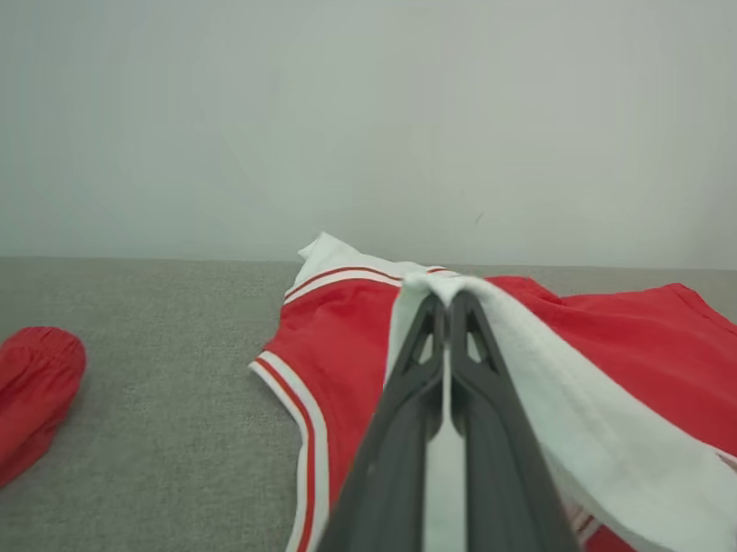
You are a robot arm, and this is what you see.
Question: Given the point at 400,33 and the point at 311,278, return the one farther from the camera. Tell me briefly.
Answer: I'd go with the point at 400,33.

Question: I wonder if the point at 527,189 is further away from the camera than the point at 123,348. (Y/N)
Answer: Y.

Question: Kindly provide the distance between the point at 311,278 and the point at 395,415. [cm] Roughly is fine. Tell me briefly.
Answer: approx 24 cm

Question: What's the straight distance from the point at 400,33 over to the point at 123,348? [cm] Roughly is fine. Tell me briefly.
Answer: Approximately 40 cm.

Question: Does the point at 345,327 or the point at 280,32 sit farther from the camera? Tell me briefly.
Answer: The point at 280,32 is more distant.

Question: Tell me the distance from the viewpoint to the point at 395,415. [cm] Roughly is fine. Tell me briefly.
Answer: About 7 cm from the camera.

